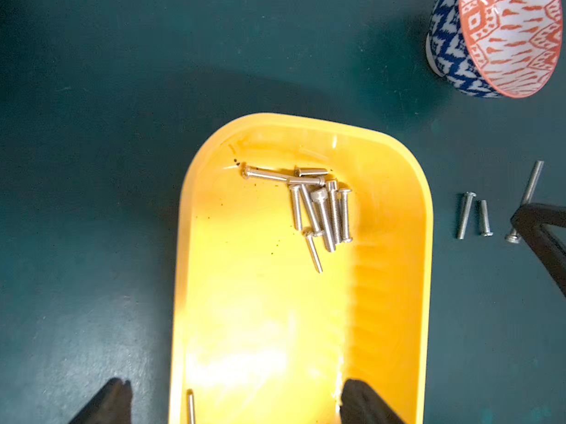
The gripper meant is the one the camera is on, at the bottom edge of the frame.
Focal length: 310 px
Query: With respect to the gripper, is the screw at (470, 194) located on the left or on the right?
Result: right
Query: Could you estimate how far the screw at (470, 194) is from the camera? Report lengths in centimetres. No need to be exact.
Result: ~28 centimetres
